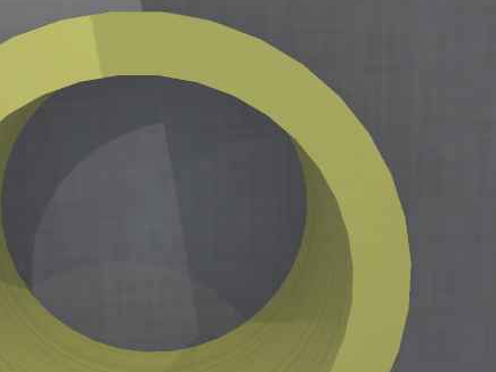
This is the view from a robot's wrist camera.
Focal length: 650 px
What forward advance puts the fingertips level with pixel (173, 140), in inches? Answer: 2.4 inches
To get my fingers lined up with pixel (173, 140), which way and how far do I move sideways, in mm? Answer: left: 10 millimeters
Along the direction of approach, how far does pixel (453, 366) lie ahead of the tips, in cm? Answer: 6.5 centimeters
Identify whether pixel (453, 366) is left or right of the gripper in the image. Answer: right
